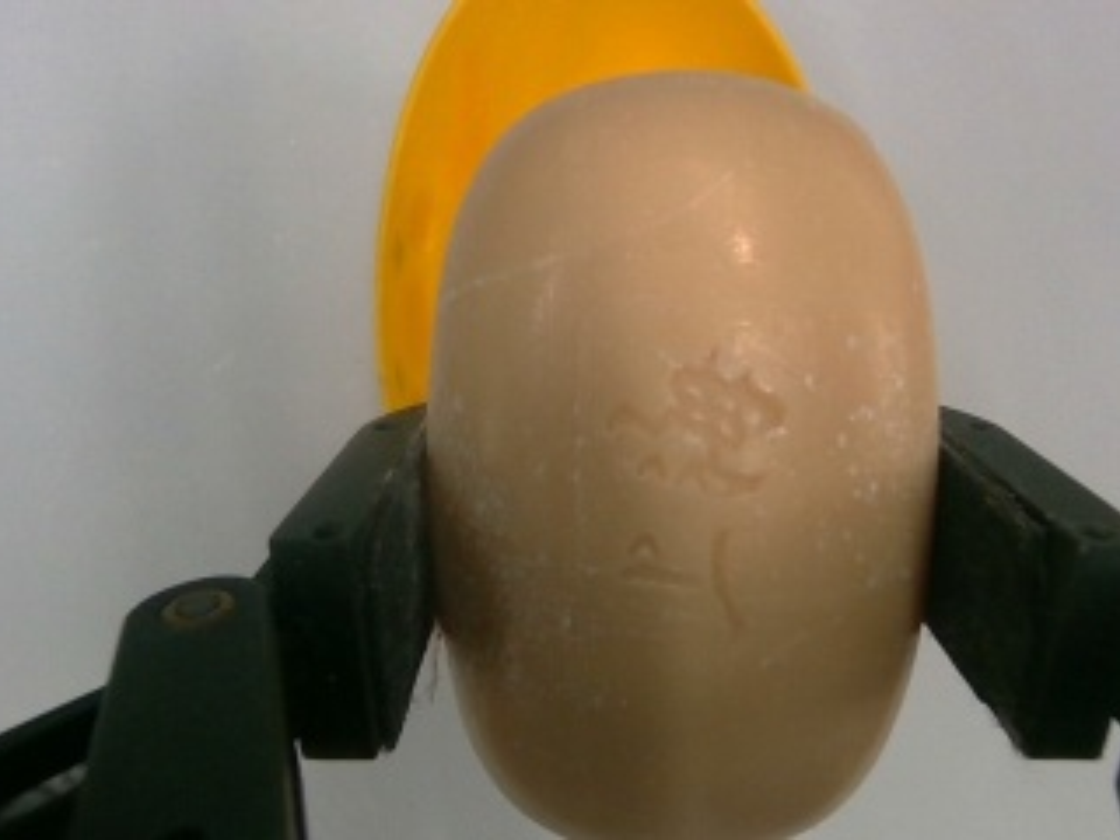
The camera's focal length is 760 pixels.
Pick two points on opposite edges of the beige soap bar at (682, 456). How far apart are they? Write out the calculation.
Real size ≈ 5.4 cm
Edge pixels: (428, 456), (932, 456)
Size in the image = 932 − 428 = 504 px
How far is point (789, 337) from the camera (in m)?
0.072
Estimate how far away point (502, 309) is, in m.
0.075
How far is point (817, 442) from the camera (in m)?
0.074
